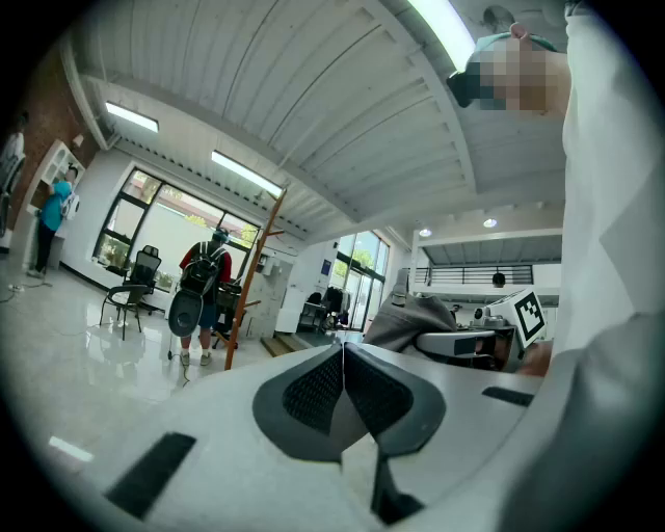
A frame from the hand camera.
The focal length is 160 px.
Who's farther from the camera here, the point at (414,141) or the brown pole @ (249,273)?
the point at (414,141)
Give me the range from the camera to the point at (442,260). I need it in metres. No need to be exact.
1.64 metres
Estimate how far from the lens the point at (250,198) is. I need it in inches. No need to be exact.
133 inches
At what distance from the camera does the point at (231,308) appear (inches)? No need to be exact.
86 inches
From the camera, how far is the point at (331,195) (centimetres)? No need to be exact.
259 centimetres
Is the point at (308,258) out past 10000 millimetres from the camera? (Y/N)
N
